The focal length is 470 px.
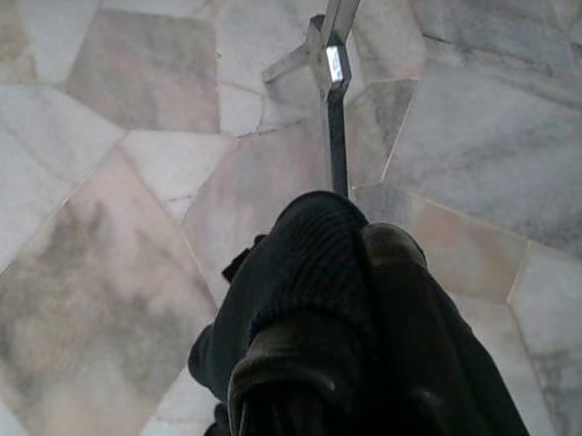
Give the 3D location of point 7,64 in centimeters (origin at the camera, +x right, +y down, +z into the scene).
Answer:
(-52.0, -28.2, 82.3)

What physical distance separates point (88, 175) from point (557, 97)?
0.85m

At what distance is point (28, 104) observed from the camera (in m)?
0.80

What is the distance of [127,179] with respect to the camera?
0.76 meters

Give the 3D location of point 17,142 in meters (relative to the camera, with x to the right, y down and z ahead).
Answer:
(-0.464, -0.128, 0.769)

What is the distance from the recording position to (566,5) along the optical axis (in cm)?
95.1

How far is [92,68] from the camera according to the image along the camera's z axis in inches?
32.63

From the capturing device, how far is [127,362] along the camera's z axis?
659 mm

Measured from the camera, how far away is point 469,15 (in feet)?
3.04

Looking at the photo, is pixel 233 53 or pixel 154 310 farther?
pixel 233 53

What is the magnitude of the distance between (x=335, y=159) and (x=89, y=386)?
46.1 centimetres

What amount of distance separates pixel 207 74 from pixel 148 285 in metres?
0.40

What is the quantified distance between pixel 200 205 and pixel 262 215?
102 mm

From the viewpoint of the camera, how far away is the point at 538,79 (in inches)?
34.89

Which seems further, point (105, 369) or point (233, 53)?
point (233, 53)

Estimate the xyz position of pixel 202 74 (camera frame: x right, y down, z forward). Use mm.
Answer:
(-161, -262, 838)

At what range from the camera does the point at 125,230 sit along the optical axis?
2.384 ft

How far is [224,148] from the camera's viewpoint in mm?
789

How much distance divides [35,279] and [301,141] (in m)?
0.48

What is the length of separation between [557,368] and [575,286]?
13.5 cm
